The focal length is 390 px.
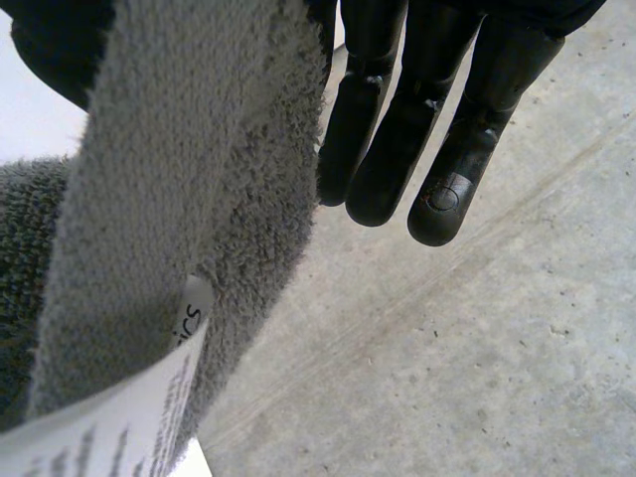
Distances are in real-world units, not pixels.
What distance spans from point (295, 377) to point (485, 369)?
0.298m

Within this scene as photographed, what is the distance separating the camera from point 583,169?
25.79 inches

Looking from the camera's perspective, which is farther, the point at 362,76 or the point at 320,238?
the point at 320,238

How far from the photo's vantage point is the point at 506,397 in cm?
55.5

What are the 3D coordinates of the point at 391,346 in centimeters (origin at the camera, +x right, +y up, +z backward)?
(12.3, -17.9, -63.0)

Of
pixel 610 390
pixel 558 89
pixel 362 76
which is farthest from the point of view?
pixel 558 89

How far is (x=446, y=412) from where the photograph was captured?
56.9 centimetres

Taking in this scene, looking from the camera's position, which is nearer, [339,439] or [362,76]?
[362,76]

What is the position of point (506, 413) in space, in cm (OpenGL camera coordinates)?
(27.0, -25.2, -54.6)

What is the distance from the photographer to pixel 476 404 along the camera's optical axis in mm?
562

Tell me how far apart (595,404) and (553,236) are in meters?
0.250

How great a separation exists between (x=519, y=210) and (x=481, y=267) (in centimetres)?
12.2

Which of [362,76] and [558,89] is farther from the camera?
[558,89]

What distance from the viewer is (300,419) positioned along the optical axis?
625 mm

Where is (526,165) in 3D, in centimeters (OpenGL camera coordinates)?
(37.3, 12.3, -68.5)

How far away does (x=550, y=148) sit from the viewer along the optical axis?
68.4 centimetres

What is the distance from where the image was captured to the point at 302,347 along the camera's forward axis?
0.672m

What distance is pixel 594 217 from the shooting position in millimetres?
619

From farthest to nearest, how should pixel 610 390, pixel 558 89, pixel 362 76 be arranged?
1. pixel 558 89
2. pixel 610 390
3. pixel 362 76

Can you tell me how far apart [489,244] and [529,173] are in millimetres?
152

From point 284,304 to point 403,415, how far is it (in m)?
0.271

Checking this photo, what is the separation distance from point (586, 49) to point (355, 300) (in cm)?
65.5

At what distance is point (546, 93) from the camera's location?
0.730m
